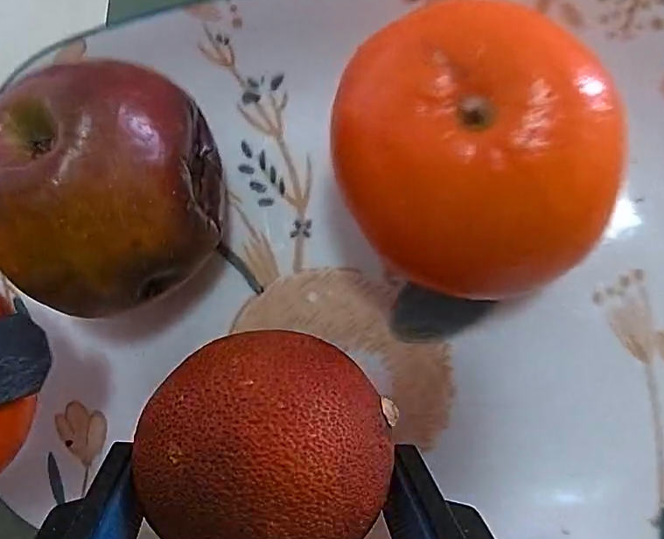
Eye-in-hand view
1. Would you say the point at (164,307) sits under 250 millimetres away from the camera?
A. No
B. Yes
B
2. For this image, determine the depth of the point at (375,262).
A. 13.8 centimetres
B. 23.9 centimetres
A
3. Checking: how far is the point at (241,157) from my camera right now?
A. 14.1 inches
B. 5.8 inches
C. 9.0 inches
B
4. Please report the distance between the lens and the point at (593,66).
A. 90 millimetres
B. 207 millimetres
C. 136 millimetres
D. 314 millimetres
A
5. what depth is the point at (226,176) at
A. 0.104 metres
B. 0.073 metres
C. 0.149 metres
C
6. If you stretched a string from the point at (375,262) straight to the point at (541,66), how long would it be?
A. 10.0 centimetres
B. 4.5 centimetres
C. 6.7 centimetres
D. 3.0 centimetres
C
